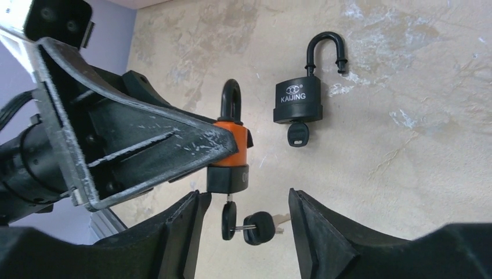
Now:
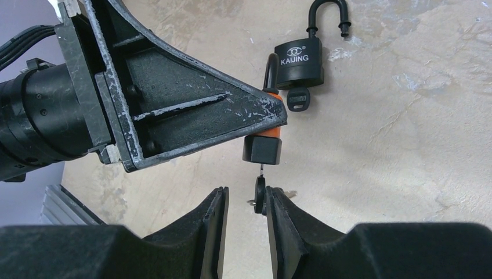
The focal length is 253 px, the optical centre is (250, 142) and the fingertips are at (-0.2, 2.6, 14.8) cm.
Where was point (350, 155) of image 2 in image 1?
[350, 190]
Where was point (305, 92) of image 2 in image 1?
[304, 129]
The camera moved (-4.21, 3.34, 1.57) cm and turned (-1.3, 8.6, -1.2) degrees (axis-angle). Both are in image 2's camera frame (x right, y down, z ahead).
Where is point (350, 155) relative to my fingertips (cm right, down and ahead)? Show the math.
In image 1: (350, 190)
Lens distortion: small
With the camera's turn undone = (350, 190) rotated by (1.3, -8.6, 1.2) degrees = (307, 184)
Disparity in x = 307 - 350 = -43 px
Pixels from centre = 307 - 250 = 57 px
Depth = (focal length * move right - pixels from centre * move ahead) / disparity = (253 * (-4.21) - 57 * 1.57) / (-43) = (-1065.13 - 89.49) / (-43) = -1154.62 / (-43) = 26.9 cm
Right of the camera = (x - centre x) * depth / focal length = (350 - 250) * 26.9 / 253 = 10.6 cm
Down from the camera = (y - centre y) * depth / focal length = (155 - 142) * 26.9 / 253 = 1.4 cm
Offset = (right, down, depth) - fingertips = (10.6, 1.4, 26.9) - (-0.2, 2.6, 14.8) = (10.8, -1.2, 12.1) cm
If I closed now, would that point be between the fingertips? no
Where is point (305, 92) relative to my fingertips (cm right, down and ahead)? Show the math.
In image 1: (304, 129)
Lens distortion: small
With the camera's turn undone = (304, 129) rotated by (1.3, -8.6, 1.2) degrees = (266, 124)
Disparity in x = 266 - 305 = -39 px
Pixels from centre = 266 - 250 = 16 px
Depth = (focal length * move right - pixels from centre * move ahead) / disparity = (253 * (-4.21) - 16 * 1.57) / (-39) = (-1065.13 - 25.12) / (-39) = -1090.25 / (-39) = 28.0 cm
Right of the camera = (x - centre x) * depth / focal length = (305 - 250) * 28.0 / 253 = 6.1 cm
Down from the camera = (y - centre y) * depth / focal length = (92 - 142) * 28.0 / 253 = -5.5 cm
Offset = (right, down, depth) - fingertips = (6.1, -5.5, 28.0) - (-0.2, 2.6, 14.8) = (6.3, -8.1, 13.2) cm
If I closed now, would that point be between the fingertips? no
